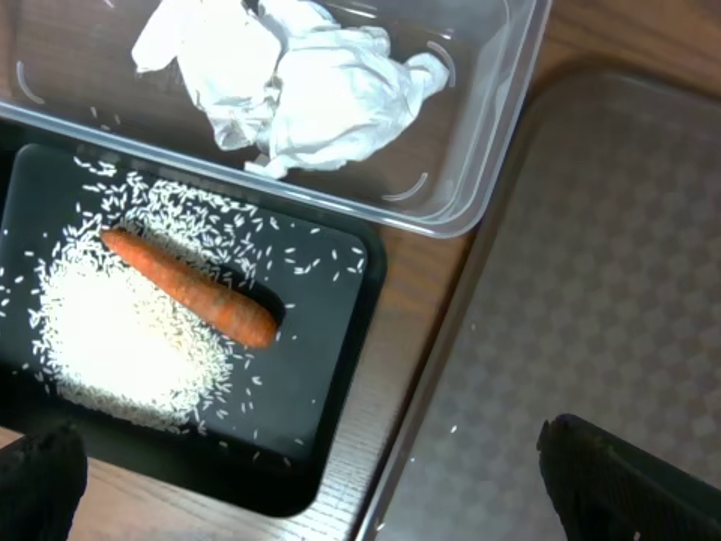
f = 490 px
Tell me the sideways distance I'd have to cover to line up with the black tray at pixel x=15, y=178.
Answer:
Should be 20.1 cm left.
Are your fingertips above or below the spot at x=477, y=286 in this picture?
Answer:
The fingertips appear below the spot at x=477, y=286 in the picture.
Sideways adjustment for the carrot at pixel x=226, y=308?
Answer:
That's 5.1 cm left.
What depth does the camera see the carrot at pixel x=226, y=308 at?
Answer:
The camera is 30.0 cm from the carrot at pixel x=226, y=308.
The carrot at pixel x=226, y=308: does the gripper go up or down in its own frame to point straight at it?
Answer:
To aim directly at the carrot at pixel x=226, y=308, the end effector must shift, in its own frame, down.
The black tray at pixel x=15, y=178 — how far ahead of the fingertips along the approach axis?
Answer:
25.6 cm from the fingertips.
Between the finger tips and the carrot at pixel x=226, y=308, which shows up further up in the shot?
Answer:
The carrot at pixel x=226, y=308 is further up in the shot.
